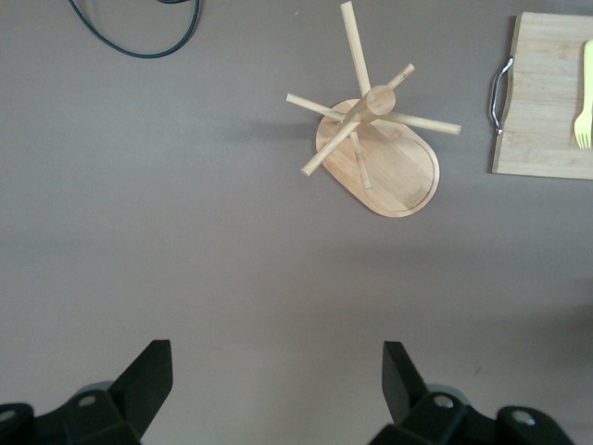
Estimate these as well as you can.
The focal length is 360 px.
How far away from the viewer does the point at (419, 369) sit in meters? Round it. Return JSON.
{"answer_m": 0.65}
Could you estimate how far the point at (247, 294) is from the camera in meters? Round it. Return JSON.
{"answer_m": 0.63}
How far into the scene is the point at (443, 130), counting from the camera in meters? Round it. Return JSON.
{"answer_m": 0.33}
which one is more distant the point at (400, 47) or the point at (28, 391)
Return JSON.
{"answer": "point at (28, 391)"}
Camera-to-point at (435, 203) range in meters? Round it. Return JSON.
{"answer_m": 0.60}
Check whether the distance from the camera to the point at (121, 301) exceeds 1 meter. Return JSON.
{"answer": false}
